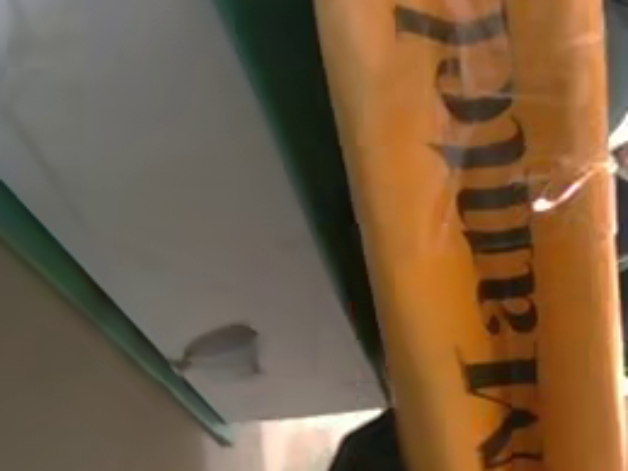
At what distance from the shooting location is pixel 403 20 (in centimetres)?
6.1

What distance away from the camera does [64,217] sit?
0.336 feet

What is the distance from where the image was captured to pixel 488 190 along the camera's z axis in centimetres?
6.2

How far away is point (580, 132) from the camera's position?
2.37 inches

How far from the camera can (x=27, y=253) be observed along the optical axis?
0.338ft

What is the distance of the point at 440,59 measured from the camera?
6.2 centimetres

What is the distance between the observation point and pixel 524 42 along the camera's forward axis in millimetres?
62

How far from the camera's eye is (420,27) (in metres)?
0.061

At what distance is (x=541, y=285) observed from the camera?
2.38 inches
